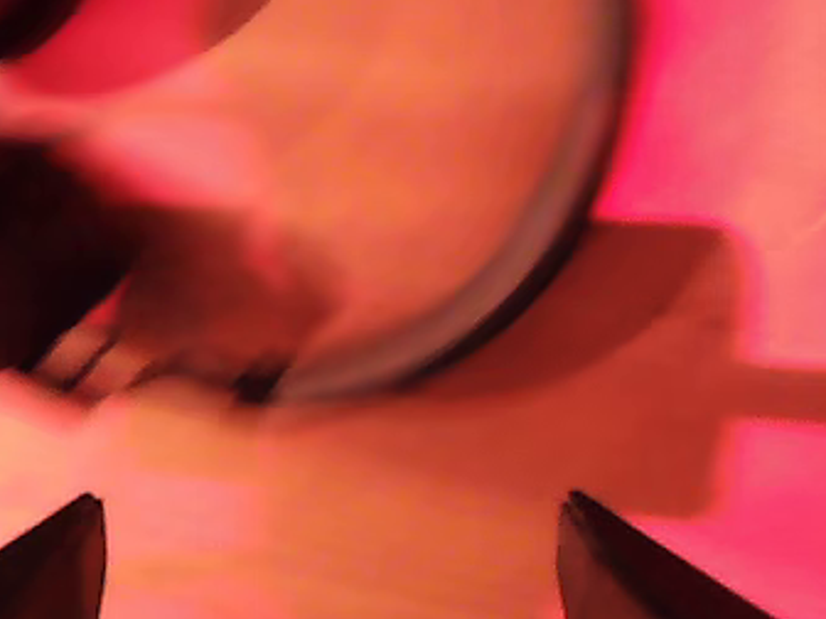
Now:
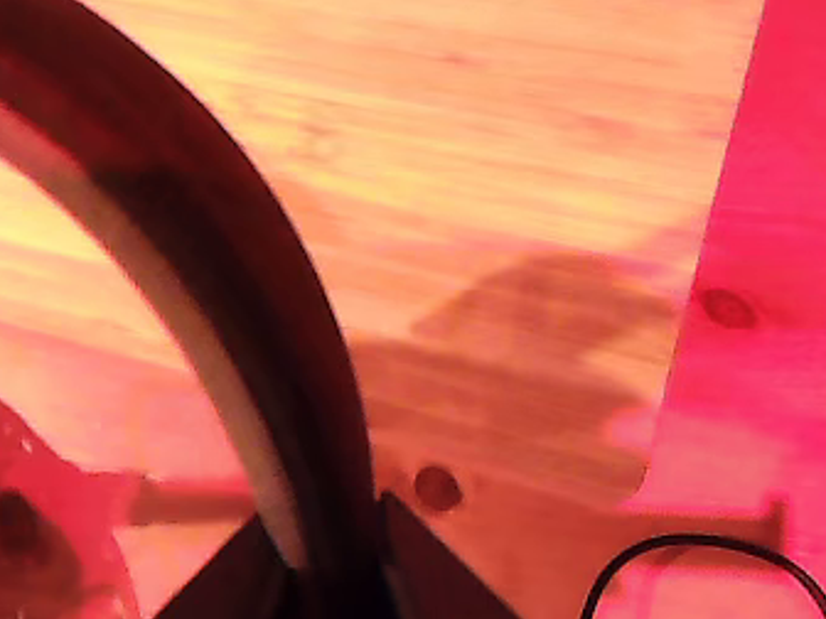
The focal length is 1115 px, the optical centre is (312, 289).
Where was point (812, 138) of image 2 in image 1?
out of view
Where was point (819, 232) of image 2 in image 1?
out of view
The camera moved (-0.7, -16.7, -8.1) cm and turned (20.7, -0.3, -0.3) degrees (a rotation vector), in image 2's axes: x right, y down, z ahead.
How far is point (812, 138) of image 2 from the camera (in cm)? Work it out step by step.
In image 1: out of view, so can't triangulate
Depth by eye ≈ 35.9 cm
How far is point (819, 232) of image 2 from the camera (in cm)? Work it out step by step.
In image 1: out of view, so can't triangulate
Depth by eye ≈ 35.3 cm
